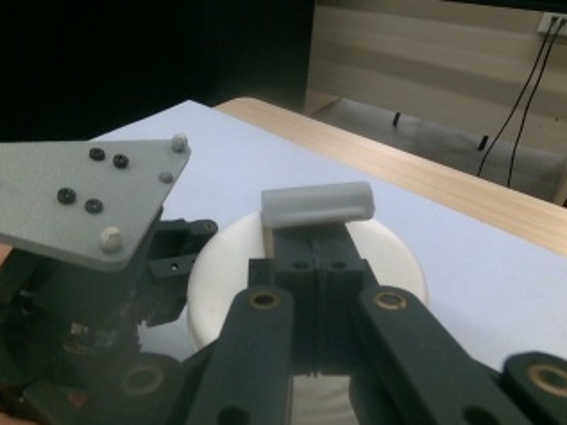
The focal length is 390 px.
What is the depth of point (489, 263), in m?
0.288
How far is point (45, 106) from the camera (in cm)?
69.1
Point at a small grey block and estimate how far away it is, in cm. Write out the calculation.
Pixel: (319, 202)
Opposite edges: (262, 210), (372, 199)
Apparent size = sqrt((372 - 262)**2 + (210 - 199)**2) = 111 px
Physical size ~ 2.8 cm
Depth = focal length * physical size / apparent size = 390 * 2.8 / 111 = 9.8 cm
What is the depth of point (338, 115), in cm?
202.8
